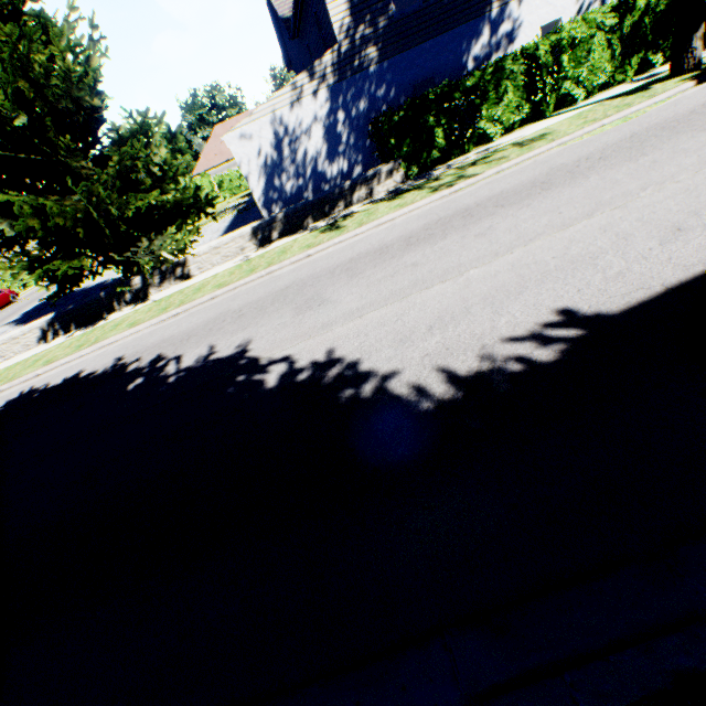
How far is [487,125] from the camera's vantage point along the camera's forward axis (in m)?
11.4

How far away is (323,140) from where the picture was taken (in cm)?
1355

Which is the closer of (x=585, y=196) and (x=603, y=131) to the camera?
(x=585, y=196)

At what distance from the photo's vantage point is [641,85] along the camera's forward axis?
10.3 meters

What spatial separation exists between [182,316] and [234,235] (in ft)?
12.1

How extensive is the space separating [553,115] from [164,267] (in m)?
13.6

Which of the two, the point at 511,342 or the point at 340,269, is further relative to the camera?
the point at 340,269

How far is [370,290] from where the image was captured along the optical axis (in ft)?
20.0

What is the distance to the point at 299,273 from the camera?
27.5ft

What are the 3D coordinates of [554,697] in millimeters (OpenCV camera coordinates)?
(915, 1567, 1604)

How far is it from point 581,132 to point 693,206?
5.77 meters

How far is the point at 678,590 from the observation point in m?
1.82

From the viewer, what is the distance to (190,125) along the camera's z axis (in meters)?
58.0

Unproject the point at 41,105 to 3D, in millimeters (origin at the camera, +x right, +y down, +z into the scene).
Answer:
(-7738, -6150, 8766)

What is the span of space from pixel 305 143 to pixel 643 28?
1115 cm

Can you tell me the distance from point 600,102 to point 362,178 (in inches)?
291

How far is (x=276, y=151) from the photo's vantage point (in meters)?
13.5

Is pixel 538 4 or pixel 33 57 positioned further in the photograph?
pixel 538 4

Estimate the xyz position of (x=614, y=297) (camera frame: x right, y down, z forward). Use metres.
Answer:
(2.76, -0.59, 3.71)

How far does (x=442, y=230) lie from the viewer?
7141 mm

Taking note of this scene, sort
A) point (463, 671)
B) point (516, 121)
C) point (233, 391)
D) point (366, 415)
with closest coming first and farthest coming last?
point (463, 671) → point (366, 415) → point (233, 391) → point (516, 121)

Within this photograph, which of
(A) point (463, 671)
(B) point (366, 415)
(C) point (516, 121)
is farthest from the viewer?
(C) point (516, 121)

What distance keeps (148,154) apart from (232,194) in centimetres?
3089
